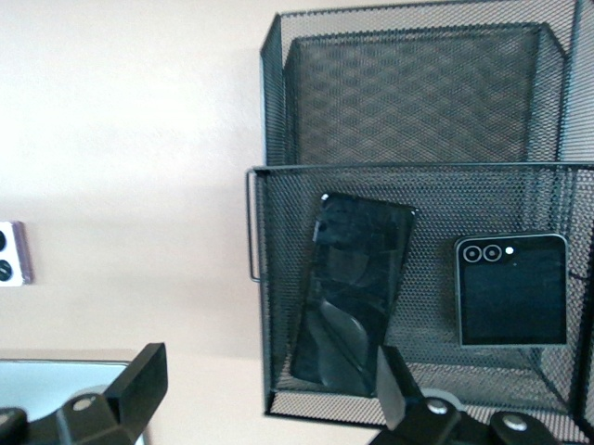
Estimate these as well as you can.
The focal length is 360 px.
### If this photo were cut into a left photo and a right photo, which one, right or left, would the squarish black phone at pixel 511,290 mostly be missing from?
left

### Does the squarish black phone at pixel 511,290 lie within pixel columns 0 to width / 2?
no

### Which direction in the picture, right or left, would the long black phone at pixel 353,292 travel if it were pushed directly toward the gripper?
left

